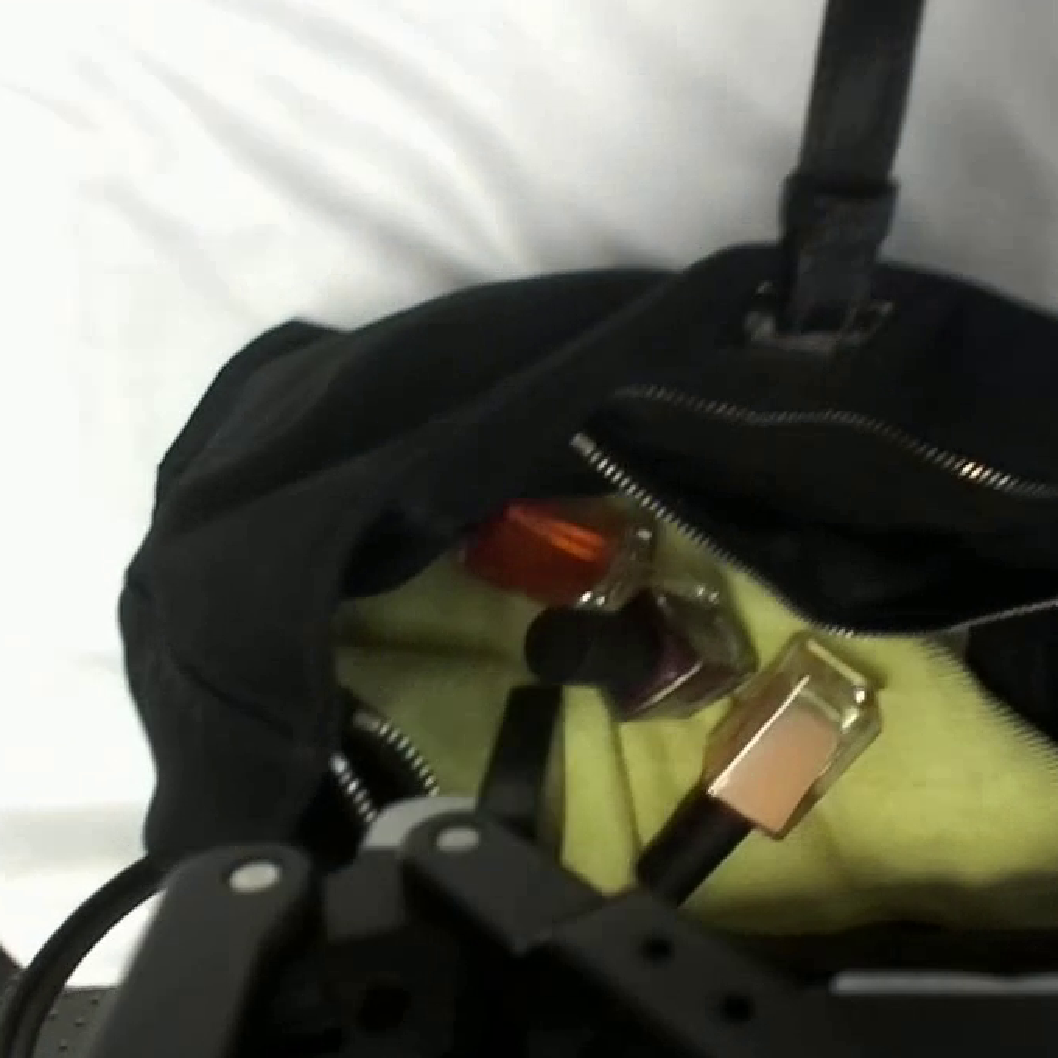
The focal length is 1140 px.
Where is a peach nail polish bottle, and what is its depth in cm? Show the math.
Position in the image: (788, 755)
Edges: (708, 741), (799, 821)
Apparent span = sqrt((799 - 708)**2 + (821 - 741)**2) = 121 px
Physical span ~ 3.1 cm
Distance = focal length * physical span / apparent span = 1140 * 3.1 / 121 = 29.2 cm
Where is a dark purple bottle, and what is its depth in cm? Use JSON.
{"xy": [688, 646], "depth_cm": 27.3}
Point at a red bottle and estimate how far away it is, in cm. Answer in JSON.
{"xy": [545, 546], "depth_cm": 28.1}
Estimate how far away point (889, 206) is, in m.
0.185
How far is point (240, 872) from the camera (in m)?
0.106
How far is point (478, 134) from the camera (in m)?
0.286
